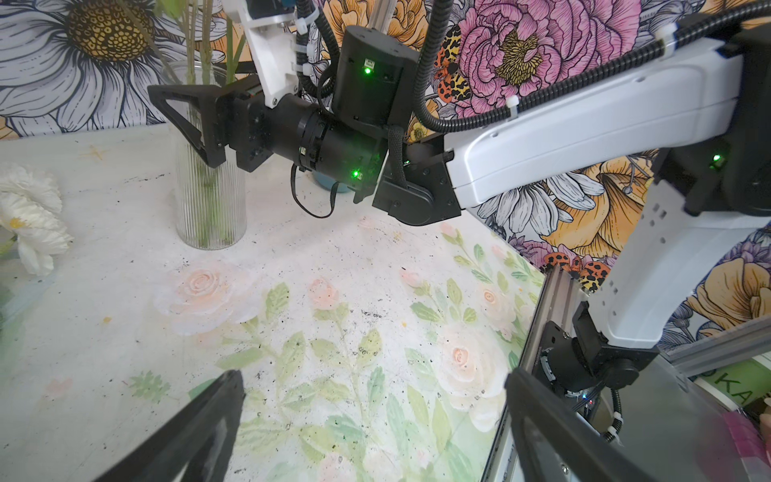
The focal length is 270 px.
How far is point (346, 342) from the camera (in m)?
0.358
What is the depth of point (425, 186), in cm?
24.5
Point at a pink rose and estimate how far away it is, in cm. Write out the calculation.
Location: (325, 297)
Opposite edges: (311, 284), (334, 307)
Size in pixels = √((334 - 311)² + (307 - 284)²) = 33 px
Physical size ≈ 4.5 cm
Depth = focal length × physical size / size in pixels = 270 × 4.5 / 33 = 36.8 cm
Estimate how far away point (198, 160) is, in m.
0.304
